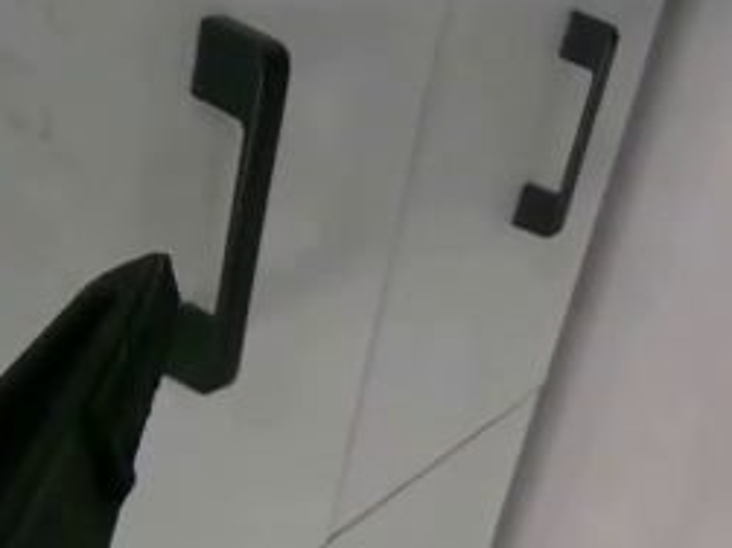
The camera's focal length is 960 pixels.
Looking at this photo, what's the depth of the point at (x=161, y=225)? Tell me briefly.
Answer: I'd estimate 24.3 centimetres.
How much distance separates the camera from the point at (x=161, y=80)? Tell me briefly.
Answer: It's roughly 22.7 centimetres from the lens.
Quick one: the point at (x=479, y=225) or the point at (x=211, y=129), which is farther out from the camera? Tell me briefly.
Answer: Looks like the point at (x=479, y=225).
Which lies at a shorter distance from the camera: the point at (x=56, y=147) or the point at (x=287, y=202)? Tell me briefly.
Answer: The point at (x=56, y=147) sits closer.
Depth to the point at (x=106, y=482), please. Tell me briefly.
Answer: The point at (x=106, y=482) sits about 10.6 centimetres away.
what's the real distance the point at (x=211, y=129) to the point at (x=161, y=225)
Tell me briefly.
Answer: It comes to 2.7 centimetres.
